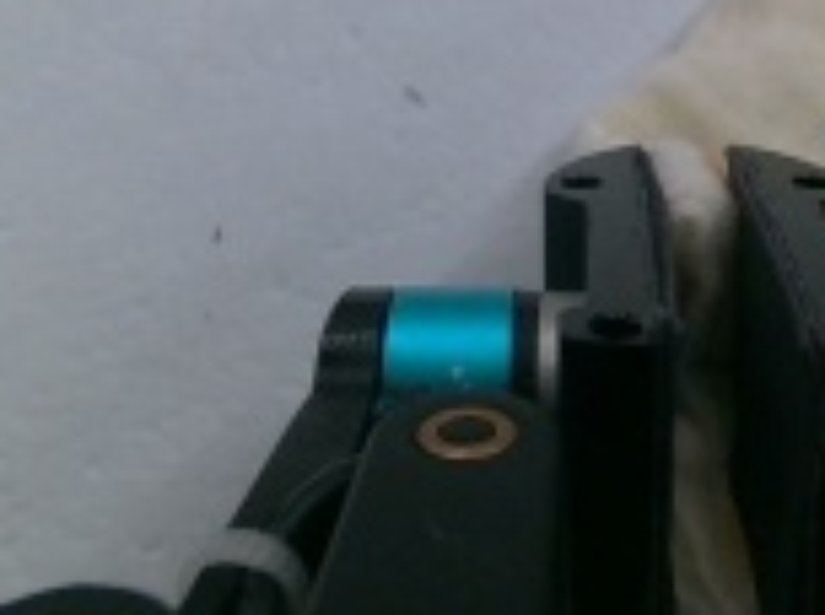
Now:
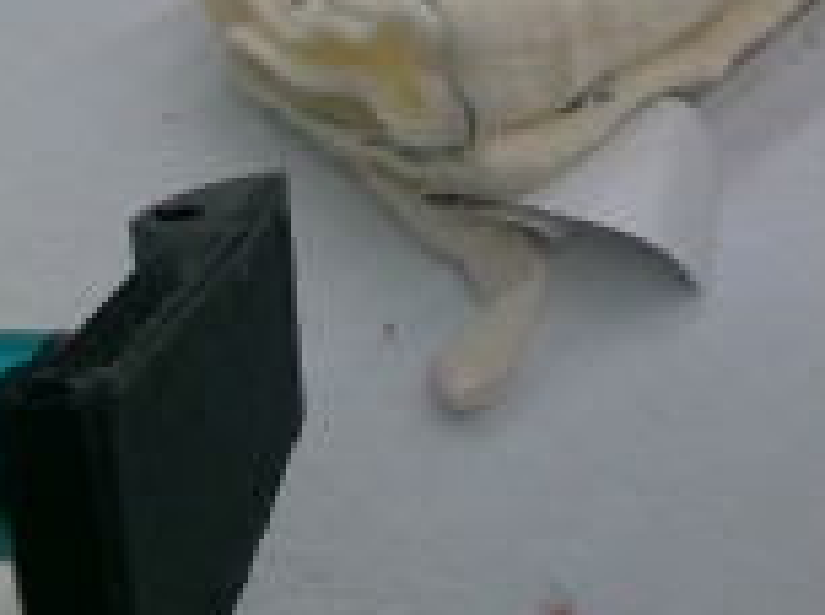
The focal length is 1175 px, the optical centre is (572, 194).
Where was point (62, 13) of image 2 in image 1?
out of view
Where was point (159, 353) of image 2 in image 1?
on the gripper
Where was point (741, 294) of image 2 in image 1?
out of view
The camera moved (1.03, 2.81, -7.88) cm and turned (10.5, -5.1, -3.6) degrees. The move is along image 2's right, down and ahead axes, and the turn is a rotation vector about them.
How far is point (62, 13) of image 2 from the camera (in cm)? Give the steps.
Same point in image 1: out of view, so can't triangulate
Depth ≈ 22.1 cm
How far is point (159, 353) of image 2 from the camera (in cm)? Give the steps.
Same point in image 1: it moves with the camera, so can't triangulate
Depth ≈ 7.6 cm
